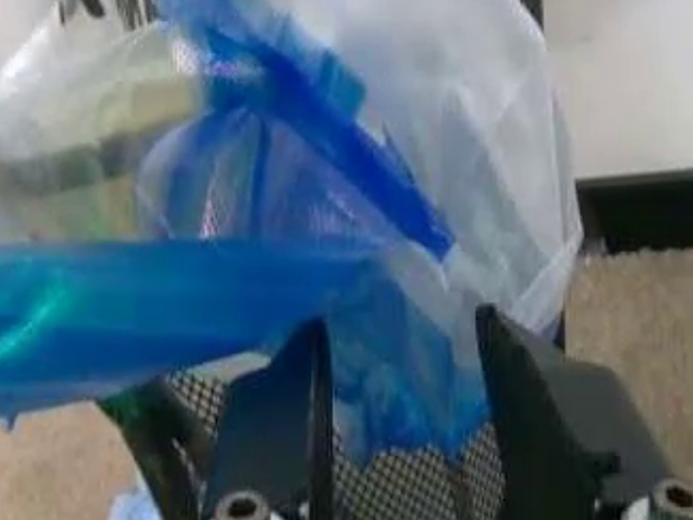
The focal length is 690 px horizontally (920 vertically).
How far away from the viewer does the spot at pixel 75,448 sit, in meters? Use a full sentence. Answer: The spot at pixel 75,448 has a depth from the camera of 0.627 meters.
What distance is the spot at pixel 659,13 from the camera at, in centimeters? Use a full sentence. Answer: The camera is separated from the spot at pixel 659,13 by 50.3 centimeters.
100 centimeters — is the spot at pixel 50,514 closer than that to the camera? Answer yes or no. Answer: yes
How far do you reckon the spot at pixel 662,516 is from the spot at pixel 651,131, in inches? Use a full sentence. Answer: The segment joining the spot at pixel 662,516 and the spot at pixel 651,131 has a length of 19.5 inches.
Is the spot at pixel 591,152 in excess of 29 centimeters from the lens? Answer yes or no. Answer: yes
